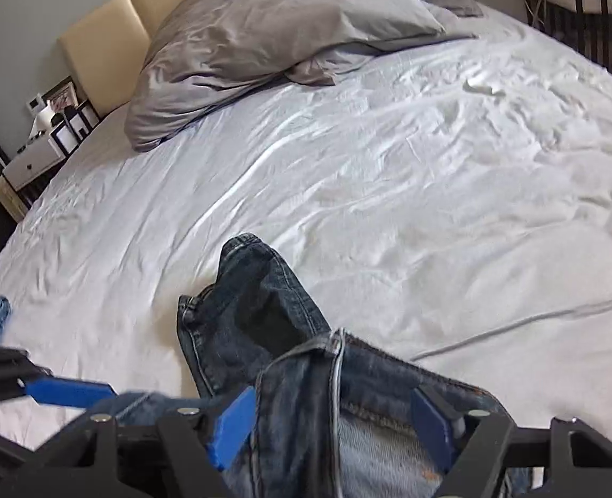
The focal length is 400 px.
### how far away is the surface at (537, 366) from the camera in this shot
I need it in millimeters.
The surface at (537, 366) sits about 272 millimeters away.

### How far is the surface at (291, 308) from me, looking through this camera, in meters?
Looks like 0.370 meters.

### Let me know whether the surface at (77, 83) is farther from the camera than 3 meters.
no

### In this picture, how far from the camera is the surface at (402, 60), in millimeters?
Estimated at 862 millimeters.

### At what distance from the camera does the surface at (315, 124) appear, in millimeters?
That's 724 millimeters.

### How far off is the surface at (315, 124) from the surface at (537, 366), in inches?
It comes to 22.9 inches.

